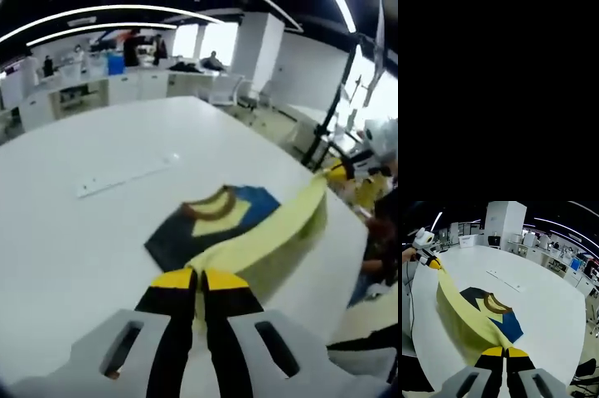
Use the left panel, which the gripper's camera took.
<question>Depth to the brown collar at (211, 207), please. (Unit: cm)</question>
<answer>Approximately 37.5 cm.</answer>
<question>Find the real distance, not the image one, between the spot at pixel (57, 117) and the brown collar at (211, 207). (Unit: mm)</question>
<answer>Approximately 2783 mm.</answer>
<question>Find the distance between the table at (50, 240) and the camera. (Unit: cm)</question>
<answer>Approximately 24.7 cm.</answer>
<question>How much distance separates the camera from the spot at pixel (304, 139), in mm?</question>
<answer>Approximately 1825 mm.</answer>
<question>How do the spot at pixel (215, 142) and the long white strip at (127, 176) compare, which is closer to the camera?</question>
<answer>The long white strip at (127, 176).</answer>
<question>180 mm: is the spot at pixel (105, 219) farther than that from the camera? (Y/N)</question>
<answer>Y.</answer>
